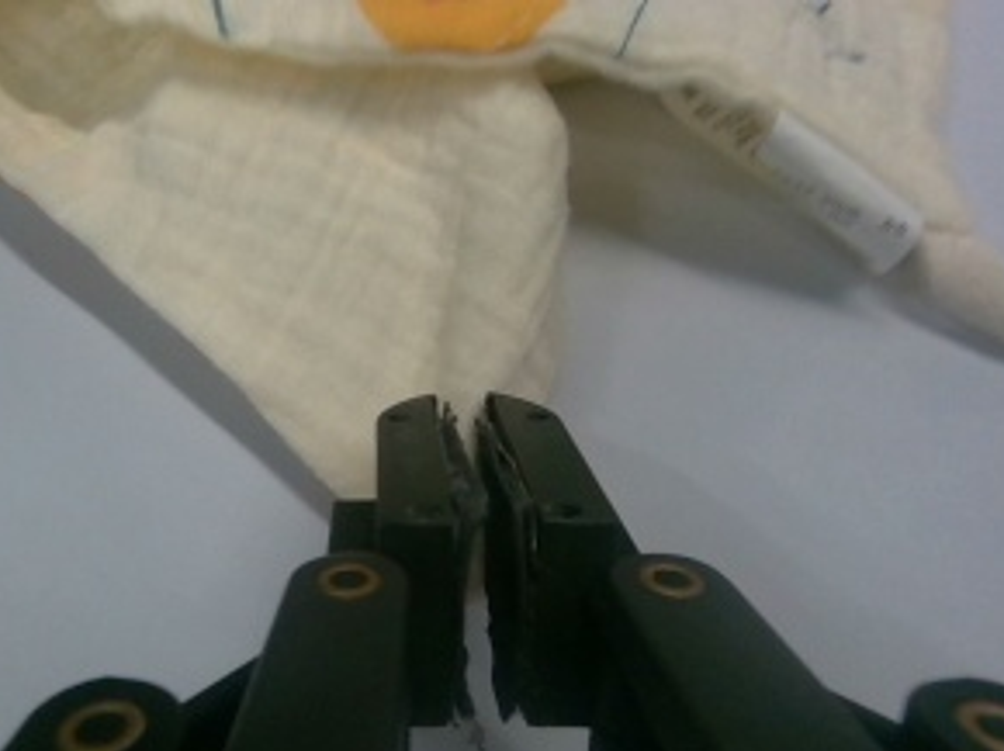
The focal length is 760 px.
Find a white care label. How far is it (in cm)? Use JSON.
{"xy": [829, 185], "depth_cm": 11.6}
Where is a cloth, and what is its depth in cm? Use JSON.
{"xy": [292, 154], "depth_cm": 14.5}
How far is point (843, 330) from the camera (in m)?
0.132
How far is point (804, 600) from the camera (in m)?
0.112
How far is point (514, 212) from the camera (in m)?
0.131
